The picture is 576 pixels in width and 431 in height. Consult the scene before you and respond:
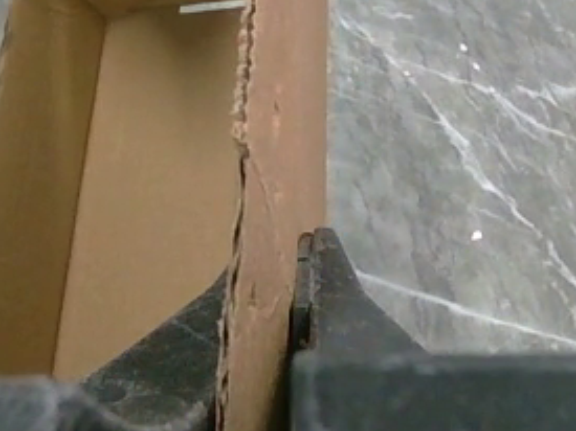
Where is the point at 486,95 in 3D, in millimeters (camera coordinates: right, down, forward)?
(92, -56, 374)

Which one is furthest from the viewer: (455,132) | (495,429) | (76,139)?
(455,132)

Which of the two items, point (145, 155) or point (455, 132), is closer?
point (145, 155)

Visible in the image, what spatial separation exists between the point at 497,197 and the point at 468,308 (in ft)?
0.176

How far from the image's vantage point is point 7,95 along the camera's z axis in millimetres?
271

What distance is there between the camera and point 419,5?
15.03 inches

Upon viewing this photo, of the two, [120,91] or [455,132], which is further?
[455,132]

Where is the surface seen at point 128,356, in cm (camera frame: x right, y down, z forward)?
(-1.7, 1.5, 9.1)

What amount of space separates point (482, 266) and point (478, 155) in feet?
0.168

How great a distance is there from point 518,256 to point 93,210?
0.577 ft

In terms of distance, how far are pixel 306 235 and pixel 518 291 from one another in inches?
8.87

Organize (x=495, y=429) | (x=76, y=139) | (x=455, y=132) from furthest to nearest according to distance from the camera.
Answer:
(x=455, y=132) > (x=76, y=139) > (x=495, y=429)

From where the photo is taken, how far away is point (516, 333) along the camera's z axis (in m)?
0.337

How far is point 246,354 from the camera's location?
81 mm

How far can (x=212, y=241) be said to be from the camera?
0.975ft

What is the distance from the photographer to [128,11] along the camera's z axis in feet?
1.076

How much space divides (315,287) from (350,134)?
24.1cm

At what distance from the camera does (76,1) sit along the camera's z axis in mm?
313

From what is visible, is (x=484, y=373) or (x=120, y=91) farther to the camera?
(x=120, y=91)

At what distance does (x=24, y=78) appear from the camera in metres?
0.280

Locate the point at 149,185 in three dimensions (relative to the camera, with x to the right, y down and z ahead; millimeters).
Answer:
(-51, -12, 307)

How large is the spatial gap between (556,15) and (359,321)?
0.350 meters

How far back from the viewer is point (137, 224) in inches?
11.87
